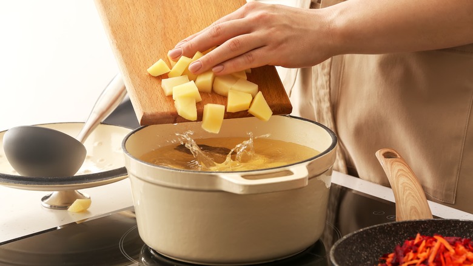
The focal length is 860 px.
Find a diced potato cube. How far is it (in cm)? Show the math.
Pixel: (213, 117)
Edge pixels: (210, 132), (215, 104)
Apparent span = sqrt((215 - 210)**2 + (132 - 104)**2) = 28 px
Real span ~ 3.3 cm
Depth = focal length * real span / apparent span = 860 * 3.3 / 28 = 101.4 cm
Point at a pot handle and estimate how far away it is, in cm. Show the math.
Pixel: (264, 180)
Edge pixels: (218, 185), (307, 177)
Apparent span = sqrt((307 - 218)**2 + (185 - 177)**2) = 89 px
Real span ~ 9.0 cm
Depth = focal length * real span / apparent span = 860 * 9.0 / 89 = 87.0 cm
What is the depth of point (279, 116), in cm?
106.7
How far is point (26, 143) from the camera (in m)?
1.095
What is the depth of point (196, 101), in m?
1.017
